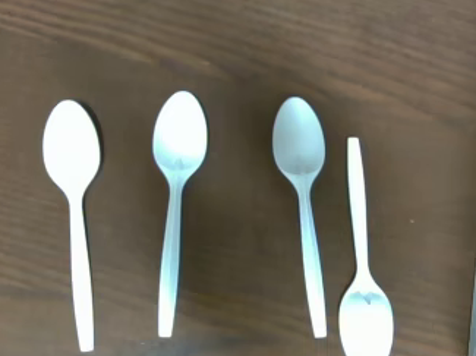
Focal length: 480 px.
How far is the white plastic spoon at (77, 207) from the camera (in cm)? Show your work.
Physical size ≈ 17.1 cm
Edges: (65, 100), (93, 349)
Size in the image = sqrt((93 - 65)^2 + (349 - 100)^2) = 251 px
Distance = focal length * physical size / size in the image = 480 * 17.1 / 251 = 32.7 cm
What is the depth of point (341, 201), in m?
0.340
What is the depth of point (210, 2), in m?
0.372
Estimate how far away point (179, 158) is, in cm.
33.0
